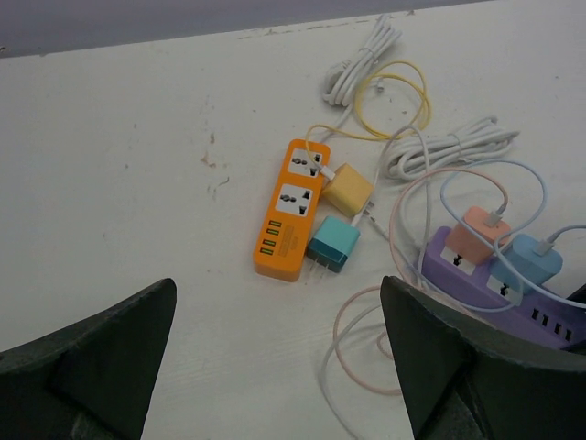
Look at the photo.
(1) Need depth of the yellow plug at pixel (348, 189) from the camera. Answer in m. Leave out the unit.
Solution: 0.382
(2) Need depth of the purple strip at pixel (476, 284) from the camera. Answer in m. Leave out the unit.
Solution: 0.337
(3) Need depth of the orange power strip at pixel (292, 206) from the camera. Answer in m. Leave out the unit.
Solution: 0.373
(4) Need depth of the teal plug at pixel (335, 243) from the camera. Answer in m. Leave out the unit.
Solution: 0.360
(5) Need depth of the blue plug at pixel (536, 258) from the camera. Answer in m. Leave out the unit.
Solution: 0.306
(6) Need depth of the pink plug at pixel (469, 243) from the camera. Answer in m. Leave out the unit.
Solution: 0.329
